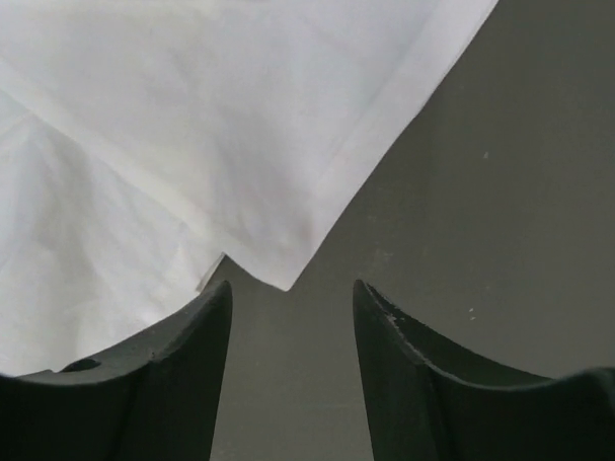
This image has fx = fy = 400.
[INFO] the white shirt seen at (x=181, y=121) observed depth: 18 cm.
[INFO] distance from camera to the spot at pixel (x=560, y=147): 20 cm.
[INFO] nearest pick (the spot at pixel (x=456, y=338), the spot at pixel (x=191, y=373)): The spot at pixel (x=191, y=373).
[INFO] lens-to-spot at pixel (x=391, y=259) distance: 21 cm.
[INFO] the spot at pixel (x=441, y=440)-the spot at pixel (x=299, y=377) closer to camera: The spot at pixel (x=441, y=440).
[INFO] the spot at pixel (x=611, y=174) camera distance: 21 cm.
